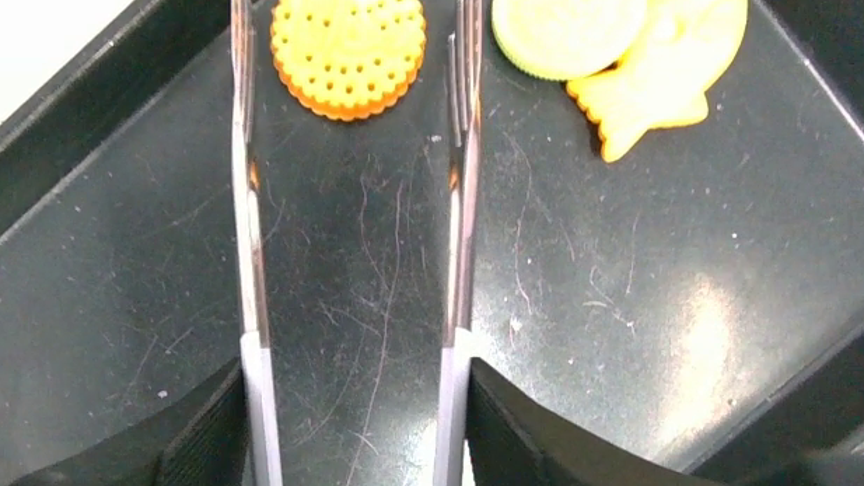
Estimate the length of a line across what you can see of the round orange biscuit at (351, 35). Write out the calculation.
Actual size ≈ 4.7 cm
Opposite edges: (270, 35), (424, 35)
Size in pixels = 424 - 270 = 154 px
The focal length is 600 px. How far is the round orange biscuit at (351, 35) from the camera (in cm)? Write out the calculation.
Distance from the camera = focal length * actual size / size in pixels = 600 * 4.7 / 154 = 18.3 cm
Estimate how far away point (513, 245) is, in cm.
19.8
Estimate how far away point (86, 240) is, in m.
0.198
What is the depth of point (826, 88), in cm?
19.4
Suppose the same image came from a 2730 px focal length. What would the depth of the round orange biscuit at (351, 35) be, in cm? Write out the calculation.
Distance from the camera = focal length * actual size / size in pixels = 2730 * 4.7 / 154 = 83.3 cm
